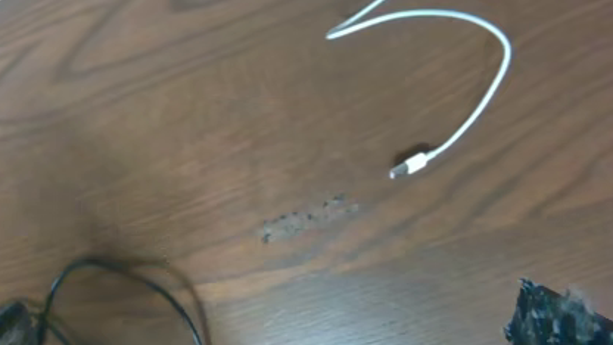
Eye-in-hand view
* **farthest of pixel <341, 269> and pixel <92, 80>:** pixel <92, 80>
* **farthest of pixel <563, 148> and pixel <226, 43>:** pixel <226, 43>
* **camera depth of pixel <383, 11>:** 36.7cm
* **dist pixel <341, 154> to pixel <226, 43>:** 13.5cm
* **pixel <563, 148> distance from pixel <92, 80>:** 38.6cm
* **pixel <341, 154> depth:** 36.8cm
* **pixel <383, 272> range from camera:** 35.7cm
